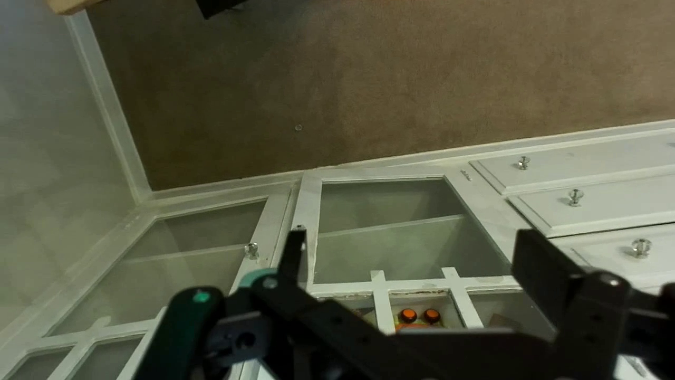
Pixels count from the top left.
What depth does the camera see pixel (146, 127) at? [cm] Leave out the unit.
Answer: 126.2
What depth does the camera see pixel (654, 53) at? [cm] Leave out the unit.
Answer: 119.6
What depth does the camera see pixel (235, 309) at? [cm] Leave out the unit.
Answer: 11.2
What depth does the camera see pixel (99, 107) at? [cm] Leave out the unit.
Answer: 116.4
